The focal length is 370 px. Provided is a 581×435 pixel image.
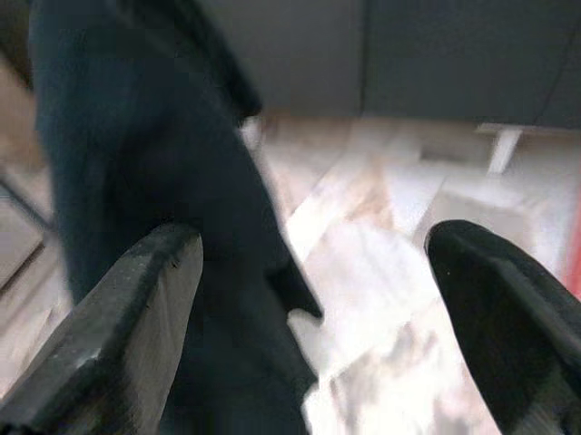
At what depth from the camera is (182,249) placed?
0.277 feet

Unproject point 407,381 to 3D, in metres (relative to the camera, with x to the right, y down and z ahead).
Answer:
(0.218, 0.316, 0.706)

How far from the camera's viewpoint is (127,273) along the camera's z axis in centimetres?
6.8

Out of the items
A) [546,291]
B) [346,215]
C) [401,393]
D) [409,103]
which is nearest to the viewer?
[546,291]

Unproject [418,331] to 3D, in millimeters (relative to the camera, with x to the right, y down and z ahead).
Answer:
(260, 237, 765)

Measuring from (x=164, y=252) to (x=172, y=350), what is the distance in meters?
0.020

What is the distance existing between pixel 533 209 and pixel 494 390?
100.6cm

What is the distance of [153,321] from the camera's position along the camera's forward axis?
0.065m

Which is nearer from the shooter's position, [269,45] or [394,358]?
[394,358]

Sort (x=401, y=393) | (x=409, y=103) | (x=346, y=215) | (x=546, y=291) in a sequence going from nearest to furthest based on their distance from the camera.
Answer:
(x=546, y=291)
(x=401, y=393)
(x=409, y=103)
(x=346, y=215)

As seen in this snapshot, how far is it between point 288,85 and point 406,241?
1.569 feet

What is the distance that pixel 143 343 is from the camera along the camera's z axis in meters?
0.061

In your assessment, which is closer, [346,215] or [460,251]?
[460,251]

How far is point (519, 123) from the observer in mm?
804

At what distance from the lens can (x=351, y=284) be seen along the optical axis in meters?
0.854

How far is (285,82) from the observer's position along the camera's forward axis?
2.951ft

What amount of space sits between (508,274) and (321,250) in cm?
85.8

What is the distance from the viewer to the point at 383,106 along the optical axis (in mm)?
870

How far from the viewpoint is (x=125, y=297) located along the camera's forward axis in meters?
0.062

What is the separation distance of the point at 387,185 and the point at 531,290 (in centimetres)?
99.4

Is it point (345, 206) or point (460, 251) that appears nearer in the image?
point (460, 251)

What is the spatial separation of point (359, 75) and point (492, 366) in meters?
0.849

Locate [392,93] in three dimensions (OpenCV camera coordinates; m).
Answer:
(0.227, -0.283, 0.845)
